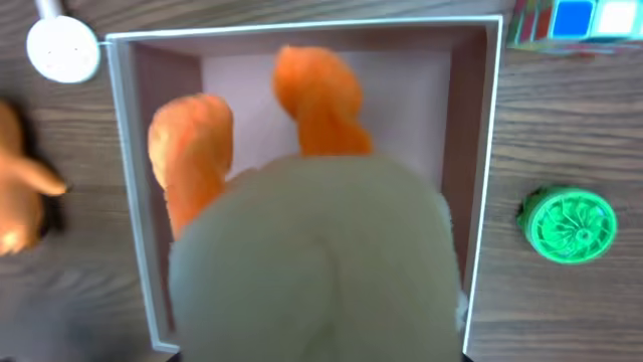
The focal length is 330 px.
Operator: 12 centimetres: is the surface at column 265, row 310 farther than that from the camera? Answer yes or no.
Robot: no
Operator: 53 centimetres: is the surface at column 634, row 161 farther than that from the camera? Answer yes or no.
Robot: no
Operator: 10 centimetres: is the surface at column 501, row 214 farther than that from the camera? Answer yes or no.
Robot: yes
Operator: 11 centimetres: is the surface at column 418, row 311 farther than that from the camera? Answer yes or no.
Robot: no
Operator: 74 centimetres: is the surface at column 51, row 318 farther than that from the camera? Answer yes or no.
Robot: no
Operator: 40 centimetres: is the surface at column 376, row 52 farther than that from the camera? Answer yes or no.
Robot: no
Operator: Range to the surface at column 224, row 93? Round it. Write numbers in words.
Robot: twenty-six centimetres
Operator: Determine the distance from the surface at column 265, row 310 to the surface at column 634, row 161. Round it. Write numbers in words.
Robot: twenty-eight centimetres
